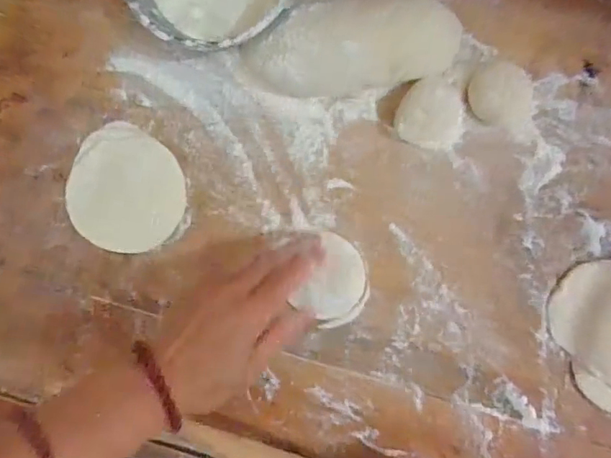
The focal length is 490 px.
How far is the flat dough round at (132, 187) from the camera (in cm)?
45.3
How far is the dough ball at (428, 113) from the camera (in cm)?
41.8
